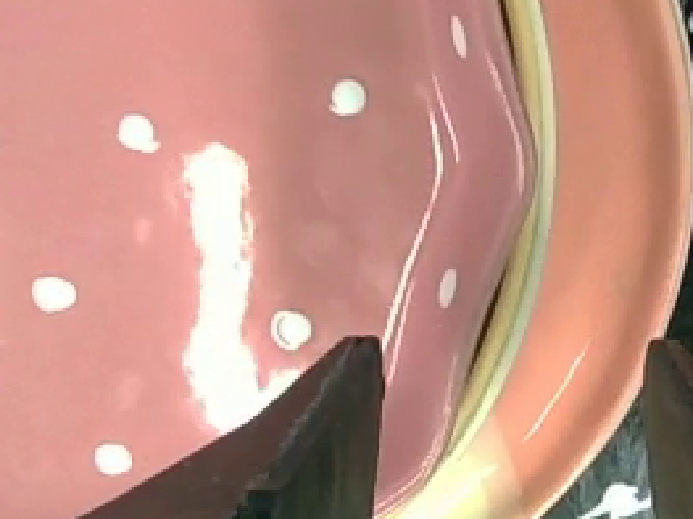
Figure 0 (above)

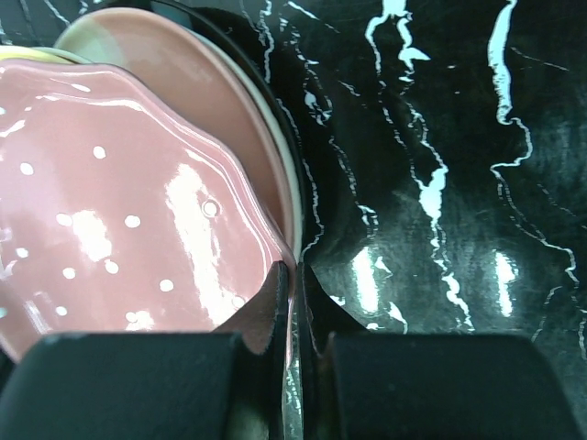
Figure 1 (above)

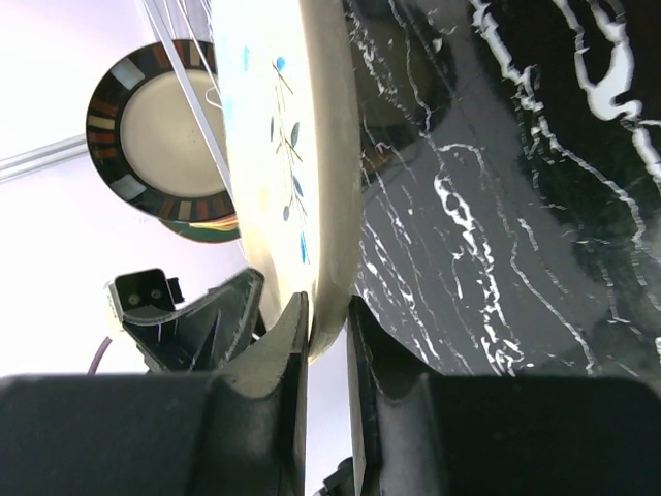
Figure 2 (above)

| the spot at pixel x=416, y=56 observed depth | 24 cm |
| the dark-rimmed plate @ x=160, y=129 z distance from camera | 48 cm |
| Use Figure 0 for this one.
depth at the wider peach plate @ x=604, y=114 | 19 cm |
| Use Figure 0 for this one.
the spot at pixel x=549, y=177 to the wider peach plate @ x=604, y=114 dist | 3 cm |
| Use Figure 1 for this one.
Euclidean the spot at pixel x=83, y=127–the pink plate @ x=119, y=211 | 4 cm |
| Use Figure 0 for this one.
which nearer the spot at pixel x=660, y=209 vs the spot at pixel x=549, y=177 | the spot at pixel x=549, y=177 |
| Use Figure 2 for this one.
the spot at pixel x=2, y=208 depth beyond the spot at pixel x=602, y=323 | 60 cm |
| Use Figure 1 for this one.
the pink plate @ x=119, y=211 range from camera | 17 cm |
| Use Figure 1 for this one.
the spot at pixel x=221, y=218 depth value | 15 cm |
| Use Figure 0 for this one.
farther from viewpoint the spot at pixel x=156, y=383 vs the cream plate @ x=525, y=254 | the spot at pixel x=156, y=383 |
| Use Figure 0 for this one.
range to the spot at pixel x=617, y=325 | 20 cm |
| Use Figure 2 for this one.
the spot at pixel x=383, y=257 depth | 43 cm |
